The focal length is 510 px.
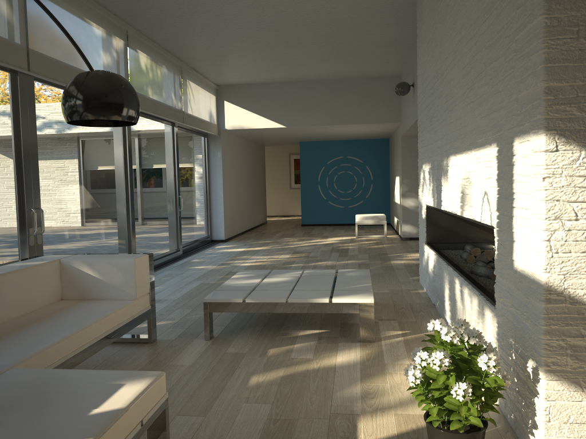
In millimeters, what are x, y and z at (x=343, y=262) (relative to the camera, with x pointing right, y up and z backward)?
(699, -695, -7088)

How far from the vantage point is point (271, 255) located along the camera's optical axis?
26.3 feet

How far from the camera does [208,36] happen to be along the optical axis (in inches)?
258

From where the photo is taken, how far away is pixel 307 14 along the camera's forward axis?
5811mm

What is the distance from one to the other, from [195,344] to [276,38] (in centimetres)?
453

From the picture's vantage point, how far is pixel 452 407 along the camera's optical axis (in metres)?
1.89

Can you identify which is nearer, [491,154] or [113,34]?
[491,154]

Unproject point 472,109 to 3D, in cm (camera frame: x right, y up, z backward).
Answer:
(104, 60, -293)

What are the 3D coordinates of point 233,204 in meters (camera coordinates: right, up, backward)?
(-1.26, 0.17, -10.71)

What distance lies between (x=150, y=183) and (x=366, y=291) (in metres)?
4.17

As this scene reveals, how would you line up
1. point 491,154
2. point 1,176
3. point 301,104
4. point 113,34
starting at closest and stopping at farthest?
point 491,154 < point 1,176 < point 113,34 < point 301,104

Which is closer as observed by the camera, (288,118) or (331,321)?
(331,321)

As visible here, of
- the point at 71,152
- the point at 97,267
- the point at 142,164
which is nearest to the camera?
the point at 97,267

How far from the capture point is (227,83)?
9597mm

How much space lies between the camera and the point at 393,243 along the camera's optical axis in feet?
30.0

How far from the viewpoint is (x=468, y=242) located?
503 centimetres

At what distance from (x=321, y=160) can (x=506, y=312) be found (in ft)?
35.7

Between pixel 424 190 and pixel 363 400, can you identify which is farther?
pixel 424 190

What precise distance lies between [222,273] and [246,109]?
169 inches

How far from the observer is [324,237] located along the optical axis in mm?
10405

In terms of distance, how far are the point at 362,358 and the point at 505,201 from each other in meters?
1.44

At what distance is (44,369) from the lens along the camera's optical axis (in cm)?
212

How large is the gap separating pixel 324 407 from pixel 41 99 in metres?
3.61
